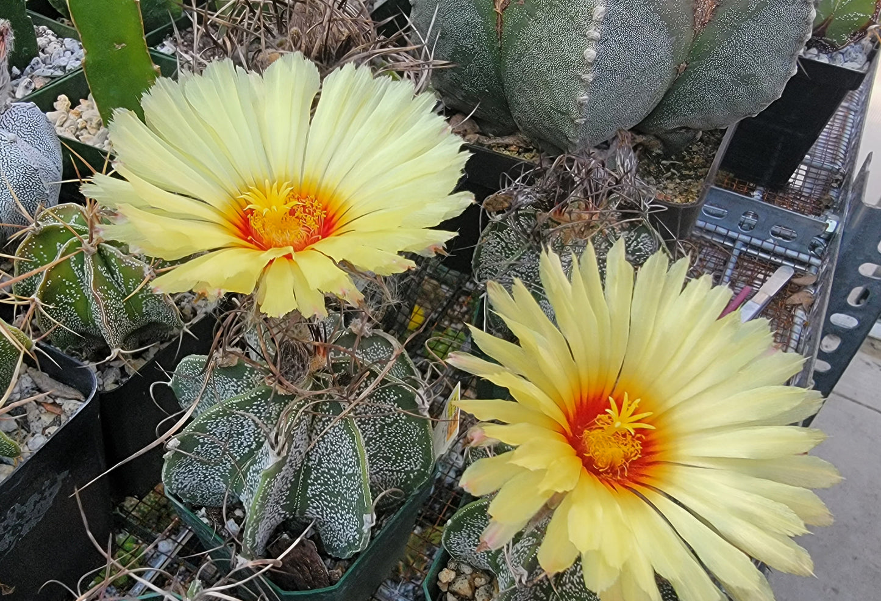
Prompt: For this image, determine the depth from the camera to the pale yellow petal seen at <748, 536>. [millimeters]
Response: ~261 mm

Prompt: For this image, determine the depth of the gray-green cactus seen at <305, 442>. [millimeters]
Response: ~305 mm

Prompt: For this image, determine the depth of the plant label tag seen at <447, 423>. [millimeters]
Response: ~337 mm

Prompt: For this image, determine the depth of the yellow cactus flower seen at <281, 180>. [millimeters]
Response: ~311 mm

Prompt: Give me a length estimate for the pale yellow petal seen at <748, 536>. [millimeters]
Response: ~42 mm

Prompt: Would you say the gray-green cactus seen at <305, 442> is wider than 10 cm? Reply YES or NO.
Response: NO

